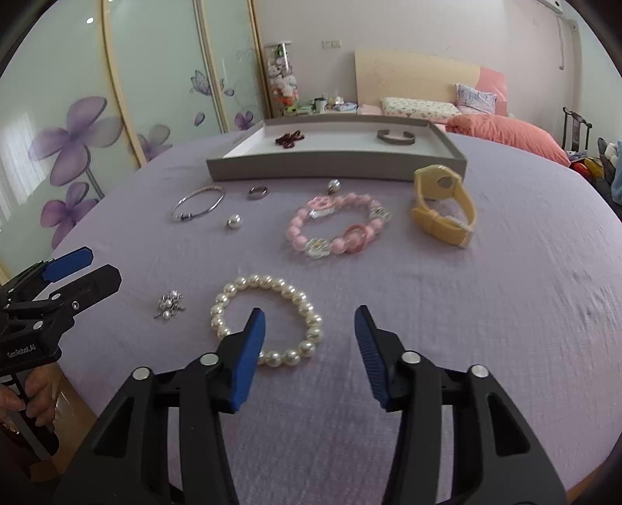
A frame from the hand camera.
- depth at the spot at <296, 333> (cm): 13.6
- depth to the spot at <326, 212> (cm): 21.1
- distance camera to the spot at <342, 259> (cm): 17.4
